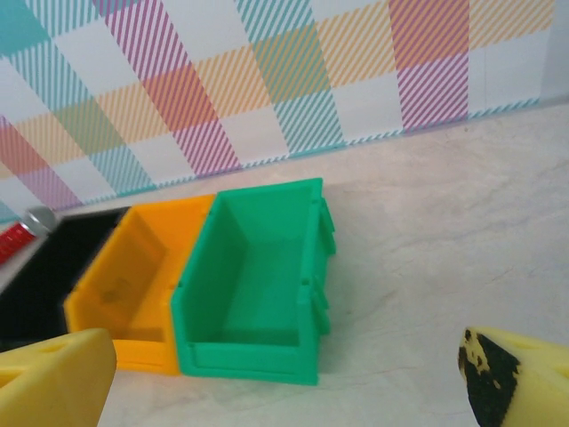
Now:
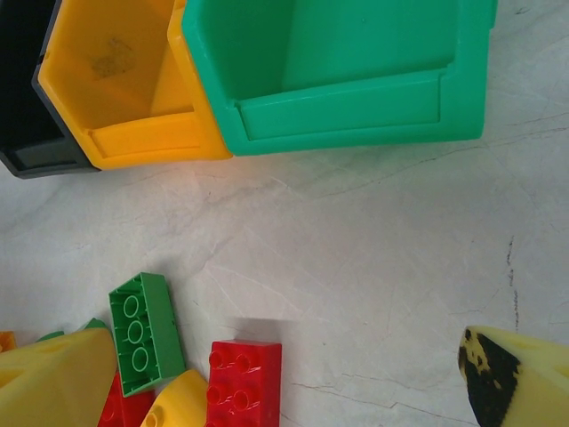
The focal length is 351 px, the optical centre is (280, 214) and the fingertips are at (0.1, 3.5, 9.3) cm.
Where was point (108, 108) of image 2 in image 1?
[102, 324]
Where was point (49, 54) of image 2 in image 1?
[78, 289]
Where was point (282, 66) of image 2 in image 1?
[225, 316]
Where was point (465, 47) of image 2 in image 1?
[303, 341]
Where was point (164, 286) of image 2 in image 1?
out of view
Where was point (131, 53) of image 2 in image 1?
[129, 288]
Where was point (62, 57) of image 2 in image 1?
[86, 291]
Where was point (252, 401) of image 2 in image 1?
out of view
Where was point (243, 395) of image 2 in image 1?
out of view
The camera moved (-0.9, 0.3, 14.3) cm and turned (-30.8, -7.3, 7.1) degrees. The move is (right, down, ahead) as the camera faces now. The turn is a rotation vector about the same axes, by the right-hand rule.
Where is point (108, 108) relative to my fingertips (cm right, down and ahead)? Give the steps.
Same point in image 1: (102, 324)
Lens distortion: small
Without the rotation = (102, 324) rotated by (30.8, 7.3, -7.1) degrees = (162, 147)
Disparity in x = 162 - 108 = 54 px
Pixels from centre = 162 - 280 = -118 px
Depth = (focal length * move right - pixels from centre * move ahead) / disparity = (351 * (-0.9) - (-118) * 14.3) / 54 = (-315.9 - (-1687.4)) / 54 = 1371.5 / 54 = 25.4 cm
Right of the camera: about -12.6 cm
Down from the camera: about -7.8 cm
From the fingertips = (right, down, depth) - fingertips = (-12.6, -7.8, 25.4) - (0.1, 3.5, 9.3) = (-12.7, -11.3, 16.1) cm
Would closing now pinch that exact spot? no
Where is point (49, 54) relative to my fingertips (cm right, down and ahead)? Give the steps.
Same point in image 1: (78, 289)
Lens distortion: small
Without the rotation = (78, 289) rotated by (30.8, 7.3, -7.1) degrees = (130, 118)
Disparity in x = 130 - 49 = 81 px
Pixels from centre = 130 - 280 = -150 px
Depth = (focal length * move right - pixels from centre * move ahead) / disparity = (351 * (-0.9) - (-150) * 14.3) / 81 = (-315.9 - (-2145)) / 81 = 1829.1 / 81 = 22.6 cm
Right of the camera: about -15.1 cm
Down from the camera: about -10.4 cm
From the fingertips = (right, down, depth) - fingertips = (-15.1, -10.4, 22.6) - (0.1, 3.5, 9.3) = (-15.2, -13.9, 13.3) cm
Would closing now pinch that exact spot? no
